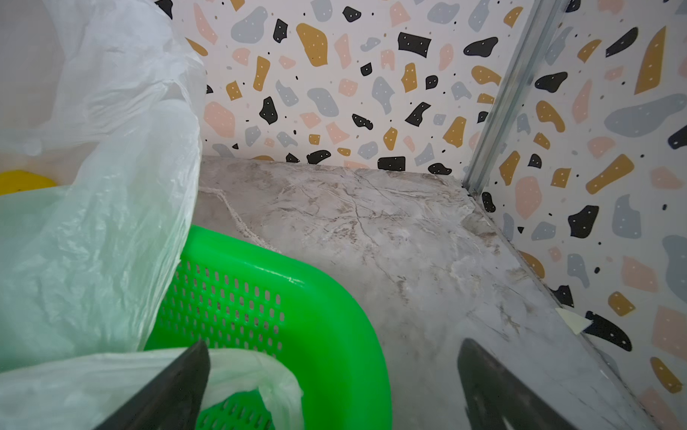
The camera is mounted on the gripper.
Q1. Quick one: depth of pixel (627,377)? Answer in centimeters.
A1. About 27.0 centimetres

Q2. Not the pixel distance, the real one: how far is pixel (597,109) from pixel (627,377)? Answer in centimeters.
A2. About 27.8 centimetres

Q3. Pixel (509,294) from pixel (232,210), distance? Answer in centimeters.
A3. About 34.9 centimetres

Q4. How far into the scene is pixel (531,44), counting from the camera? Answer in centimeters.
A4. About 37.9 centimetres

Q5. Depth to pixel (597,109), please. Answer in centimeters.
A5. About 31.4 centimetres

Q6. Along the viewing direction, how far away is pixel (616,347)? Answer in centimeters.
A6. About 28.1 centimetres

